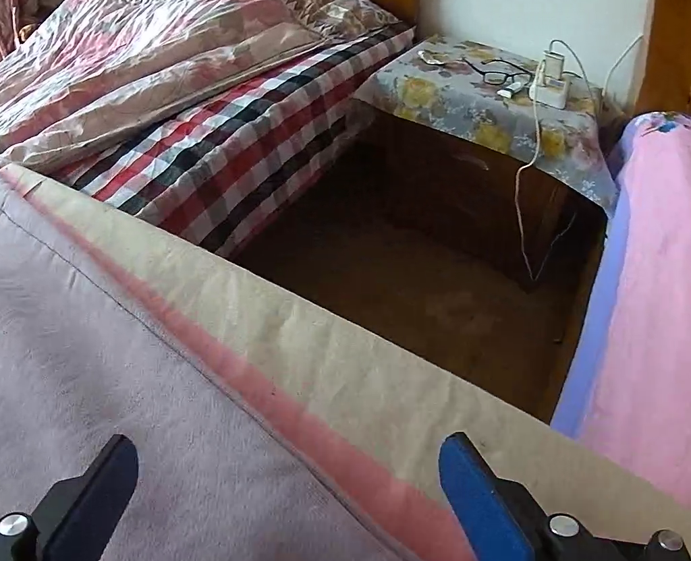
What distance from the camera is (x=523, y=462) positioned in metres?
0.131

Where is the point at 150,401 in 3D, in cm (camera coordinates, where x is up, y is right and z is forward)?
(-4.8, -7.9, 15.0)

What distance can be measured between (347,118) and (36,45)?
4.152 ft

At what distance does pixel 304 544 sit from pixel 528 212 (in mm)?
896

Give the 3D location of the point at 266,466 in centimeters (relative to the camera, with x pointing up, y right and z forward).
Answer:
(-6.5, -2.7, 13.3)

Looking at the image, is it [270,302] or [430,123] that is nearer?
[270,302]

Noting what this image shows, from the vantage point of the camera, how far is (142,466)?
133mm

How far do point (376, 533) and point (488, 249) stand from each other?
0.954m

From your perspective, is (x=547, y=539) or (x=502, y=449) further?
(x=502, y=449)

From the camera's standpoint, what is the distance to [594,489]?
123 millimetres

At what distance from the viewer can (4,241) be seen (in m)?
0.227

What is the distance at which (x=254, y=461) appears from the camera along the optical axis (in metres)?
0.135

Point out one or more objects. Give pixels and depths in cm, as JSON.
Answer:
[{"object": "nightstand", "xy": [488, 100], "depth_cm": 75.6}]

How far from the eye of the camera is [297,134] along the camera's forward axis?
2.615ft

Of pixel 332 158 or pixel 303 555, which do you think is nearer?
pixel 303 555

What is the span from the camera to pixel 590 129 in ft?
2.294

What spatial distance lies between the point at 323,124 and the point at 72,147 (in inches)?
20.18

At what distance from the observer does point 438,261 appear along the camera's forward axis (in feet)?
3.322
